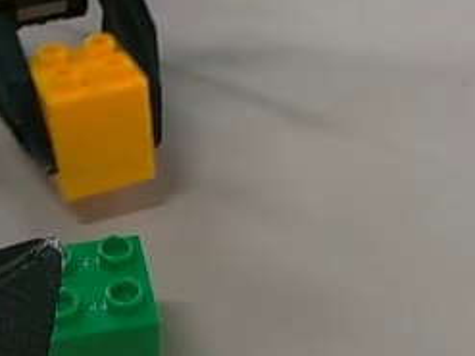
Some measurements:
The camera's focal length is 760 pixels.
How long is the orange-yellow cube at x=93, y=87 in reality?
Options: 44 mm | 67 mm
44 mm
